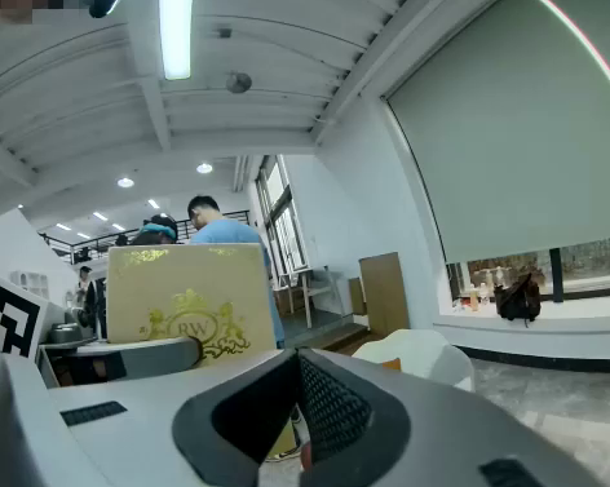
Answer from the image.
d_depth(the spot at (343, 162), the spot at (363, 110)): 0.50 m
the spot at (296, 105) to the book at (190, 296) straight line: 2.64 m
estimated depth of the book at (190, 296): 0.15 m
